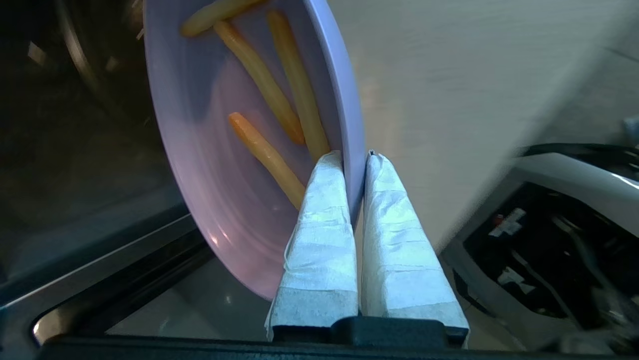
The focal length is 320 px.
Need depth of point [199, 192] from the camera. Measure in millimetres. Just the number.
217
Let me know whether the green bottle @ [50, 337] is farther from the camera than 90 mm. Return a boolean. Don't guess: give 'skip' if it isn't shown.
skip
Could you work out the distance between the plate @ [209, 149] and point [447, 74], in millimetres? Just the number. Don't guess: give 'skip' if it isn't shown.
195
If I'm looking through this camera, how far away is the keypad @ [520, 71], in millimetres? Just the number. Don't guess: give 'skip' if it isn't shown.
skip
